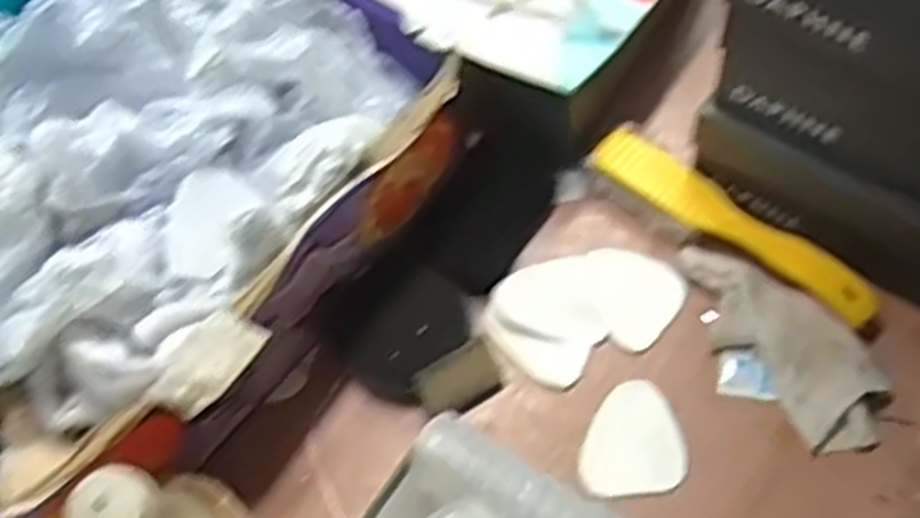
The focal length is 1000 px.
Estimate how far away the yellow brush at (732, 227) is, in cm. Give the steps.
Edges: (600, 142), (875, 316)
True size across the view ≈ 23.5 cm
Size in pixels = √((875 − 600)² + (316 − 142)²) = 325 px
Depth = focal length × true size / size in pixels = 1000 × 23.5 / 325 = 72.3 cm
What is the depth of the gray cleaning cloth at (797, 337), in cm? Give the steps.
Edges: (686, 246), (877, 444)
True size across the view ≈ 19.1 cm
Size in pixels = √((877 − 686)² + (444 − 246)²) = 275 px
Depth = focal length × true size / size in pixels = 1000 × 19.1 / 275 = 69.5 cm
